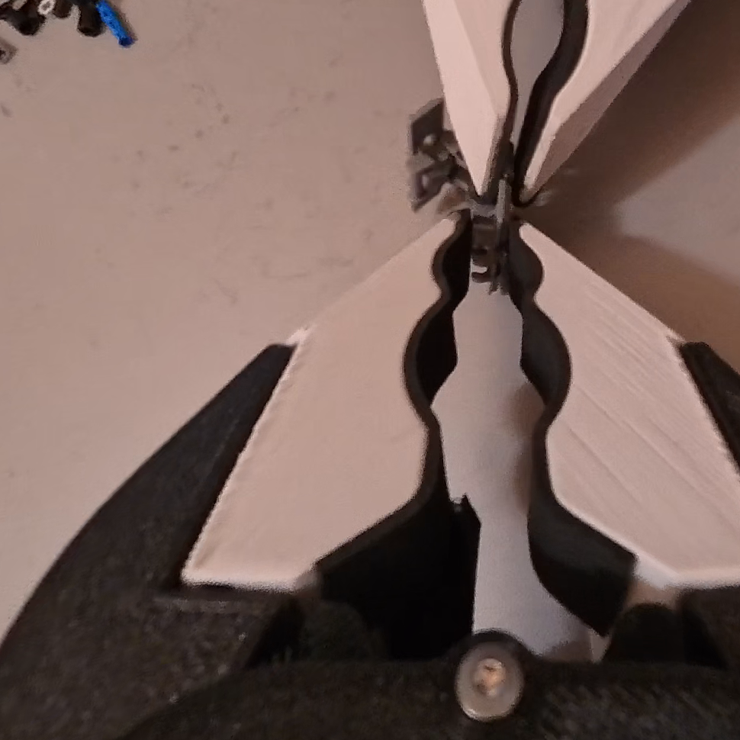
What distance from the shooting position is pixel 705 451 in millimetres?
72

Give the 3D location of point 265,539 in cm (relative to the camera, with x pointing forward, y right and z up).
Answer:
(7.4, -1.0, -1.8)

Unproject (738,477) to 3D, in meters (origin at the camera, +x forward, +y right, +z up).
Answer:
(0.068, 0.045, -0.013)

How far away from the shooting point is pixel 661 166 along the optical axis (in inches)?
5.88

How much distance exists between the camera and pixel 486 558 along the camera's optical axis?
0.158 metres

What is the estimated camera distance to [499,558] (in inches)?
6.18

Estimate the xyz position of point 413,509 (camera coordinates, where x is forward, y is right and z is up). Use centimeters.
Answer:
(7.3, 0.6, -1.6)

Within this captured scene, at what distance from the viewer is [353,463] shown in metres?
0.080

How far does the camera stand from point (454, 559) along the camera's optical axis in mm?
162

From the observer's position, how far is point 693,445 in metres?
0.073

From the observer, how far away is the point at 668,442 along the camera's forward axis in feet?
0.243

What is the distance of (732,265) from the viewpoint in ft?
0.454
